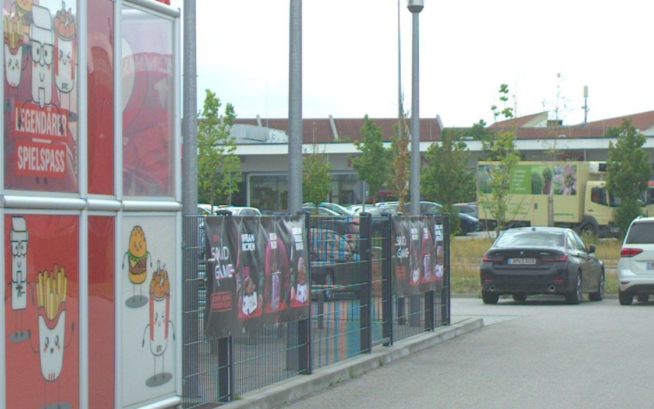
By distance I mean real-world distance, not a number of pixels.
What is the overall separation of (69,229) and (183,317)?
2127 millimetres

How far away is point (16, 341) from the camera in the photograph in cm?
953

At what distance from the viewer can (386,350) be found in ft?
61.0

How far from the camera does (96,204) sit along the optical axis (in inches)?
418

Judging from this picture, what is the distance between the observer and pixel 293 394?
14.3 metres

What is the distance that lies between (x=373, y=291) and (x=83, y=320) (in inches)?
297

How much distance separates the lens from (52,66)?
399 inches

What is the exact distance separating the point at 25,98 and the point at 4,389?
1.66 m

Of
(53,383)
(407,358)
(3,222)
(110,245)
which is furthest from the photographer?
(407,358)

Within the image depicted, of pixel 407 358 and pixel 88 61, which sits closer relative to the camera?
pixel 88 61

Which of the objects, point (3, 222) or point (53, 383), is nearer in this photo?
point (3, 222)

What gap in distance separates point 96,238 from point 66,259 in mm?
474

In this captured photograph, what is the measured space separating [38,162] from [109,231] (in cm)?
101

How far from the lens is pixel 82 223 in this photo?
34.1 ft

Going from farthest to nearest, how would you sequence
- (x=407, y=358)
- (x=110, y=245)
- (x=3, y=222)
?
(x=407, y=358) > (x=110, y=245) > (x=3, y=222)

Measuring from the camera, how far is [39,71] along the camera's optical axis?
1036 centimetres

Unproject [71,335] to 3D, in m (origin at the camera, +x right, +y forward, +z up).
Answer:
(-1.32, 10.32, -0.67)

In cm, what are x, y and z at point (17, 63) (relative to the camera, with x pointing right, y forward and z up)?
(-149, 963, 67)

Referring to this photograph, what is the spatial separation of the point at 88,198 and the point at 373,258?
7566 millimetres

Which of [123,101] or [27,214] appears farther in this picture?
[123,101]

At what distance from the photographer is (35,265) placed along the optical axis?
9.85m

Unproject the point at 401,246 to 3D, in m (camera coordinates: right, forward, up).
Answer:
(0.72, 19.25, -0.40)

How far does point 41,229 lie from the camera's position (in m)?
9.88
